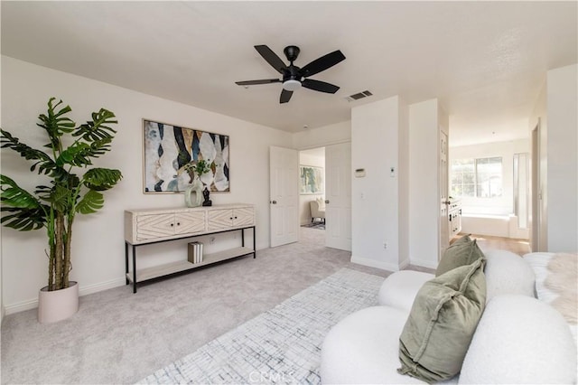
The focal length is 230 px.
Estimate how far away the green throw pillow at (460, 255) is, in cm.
157.0
